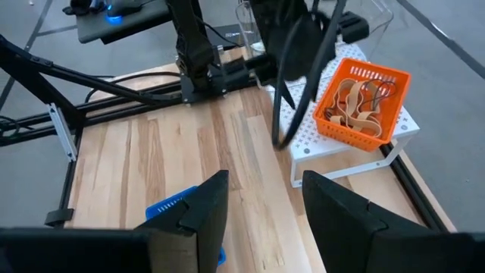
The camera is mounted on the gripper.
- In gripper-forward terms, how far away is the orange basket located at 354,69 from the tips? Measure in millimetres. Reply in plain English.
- For the fingertips to be even with the orange basket located at 354,69, the arm must advance 376 millimeters.
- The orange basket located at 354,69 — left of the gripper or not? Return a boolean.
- false
